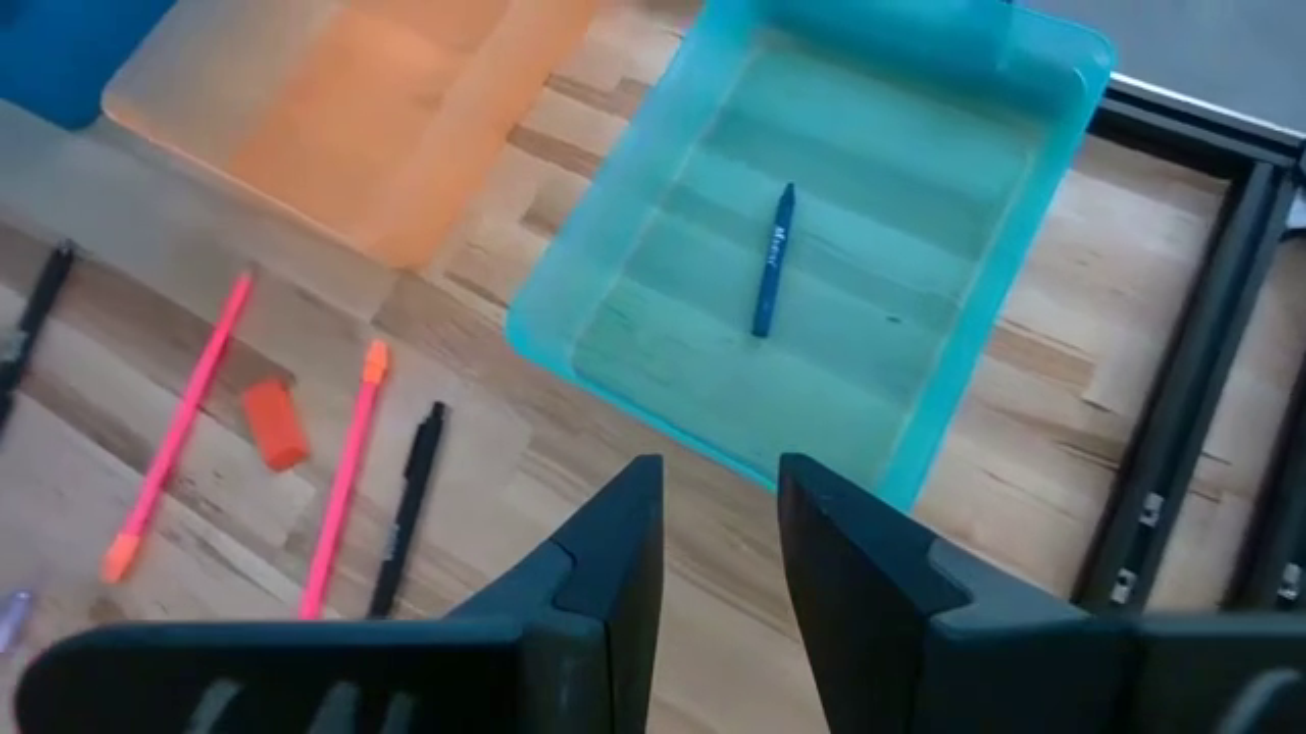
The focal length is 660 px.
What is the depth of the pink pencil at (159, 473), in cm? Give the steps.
Actual size ≈ 18.0 cm
Endpoints: (108, 582), (252, 276)
Apparent size = √((252 - 108)² + (582 - 276)²) = 338 px
Distance from the camera = focal length × actual size / apparent size = 660 × 18.0 / 338 = 35.1 cm
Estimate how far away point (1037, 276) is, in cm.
33.9
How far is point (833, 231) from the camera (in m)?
0.358
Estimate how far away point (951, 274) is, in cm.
34.3
